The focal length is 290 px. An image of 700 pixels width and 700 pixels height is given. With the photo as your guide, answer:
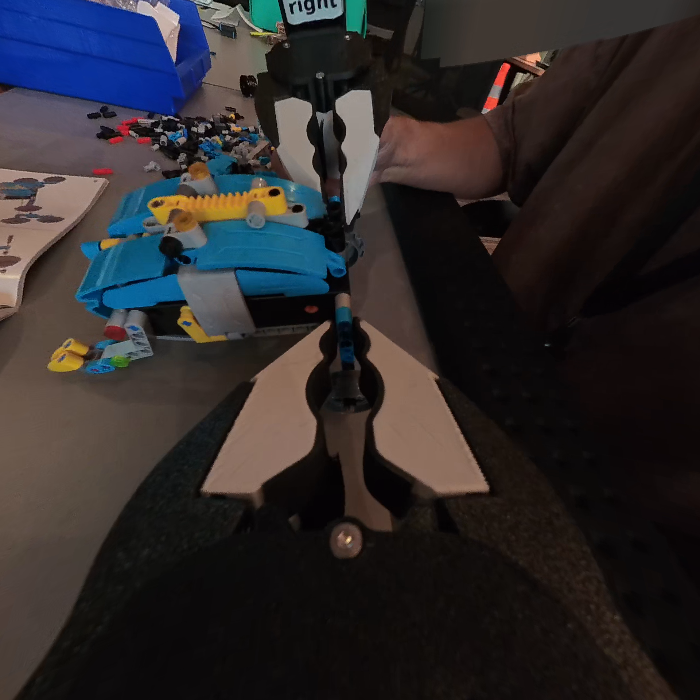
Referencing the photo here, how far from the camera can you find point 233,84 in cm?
57.8

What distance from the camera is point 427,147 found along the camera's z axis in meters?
0.37

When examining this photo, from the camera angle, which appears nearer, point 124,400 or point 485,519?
point 485,519

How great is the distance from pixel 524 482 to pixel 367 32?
365.0 centimetres

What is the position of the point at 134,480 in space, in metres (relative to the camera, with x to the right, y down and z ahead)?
(-0.110, 0.067, 0.149)

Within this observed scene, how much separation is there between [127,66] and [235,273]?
0.50 m

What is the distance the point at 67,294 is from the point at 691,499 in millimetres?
441

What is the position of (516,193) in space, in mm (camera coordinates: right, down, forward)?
(228, -214, 402)

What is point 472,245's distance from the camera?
329 millimetres

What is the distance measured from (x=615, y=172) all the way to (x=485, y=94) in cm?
133.6

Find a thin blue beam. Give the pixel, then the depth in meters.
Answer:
(344,339), 0.133 meters

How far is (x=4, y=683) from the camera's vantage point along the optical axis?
105mm

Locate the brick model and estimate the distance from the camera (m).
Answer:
(212, 250), 0.113 m

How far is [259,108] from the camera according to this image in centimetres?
19.4

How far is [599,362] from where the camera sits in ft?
0.81

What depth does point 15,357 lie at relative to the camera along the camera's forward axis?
0.17 m

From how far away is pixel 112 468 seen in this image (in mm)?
151

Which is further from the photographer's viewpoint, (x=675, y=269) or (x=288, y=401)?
(x=675, y=269)

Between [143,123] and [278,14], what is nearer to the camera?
[143,123]
